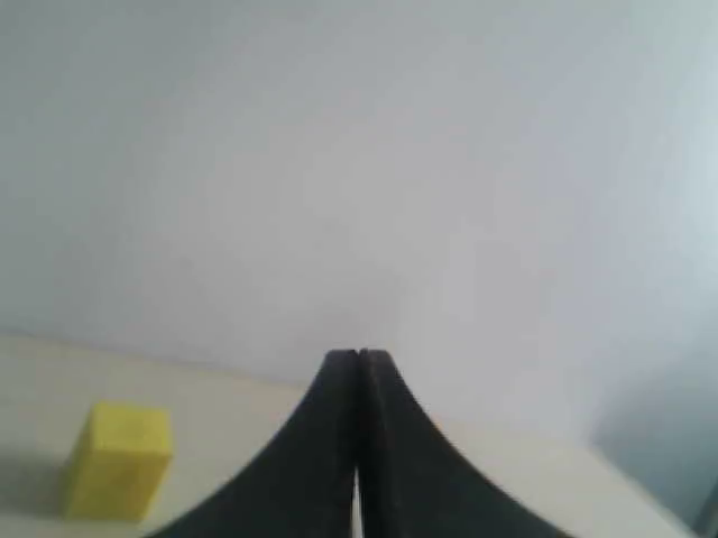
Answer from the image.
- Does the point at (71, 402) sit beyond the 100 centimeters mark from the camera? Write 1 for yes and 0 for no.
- 0
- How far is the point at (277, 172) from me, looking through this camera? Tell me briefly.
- 64.2 centimeters from the camera.
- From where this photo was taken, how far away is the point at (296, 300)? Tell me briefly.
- Looks like 70.9 centimeters.
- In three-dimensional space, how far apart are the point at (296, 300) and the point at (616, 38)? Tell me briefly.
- I get 54.0 centimeters.
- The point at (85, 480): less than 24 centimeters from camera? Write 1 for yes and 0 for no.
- 0
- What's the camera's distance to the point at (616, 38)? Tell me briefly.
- 73.0 centimeters, roughly.
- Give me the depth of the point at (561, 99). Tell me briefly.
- Approximately 73.4 centimeters.
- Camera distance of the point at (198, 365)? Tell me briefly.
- Roughly 69.4 centimeters.
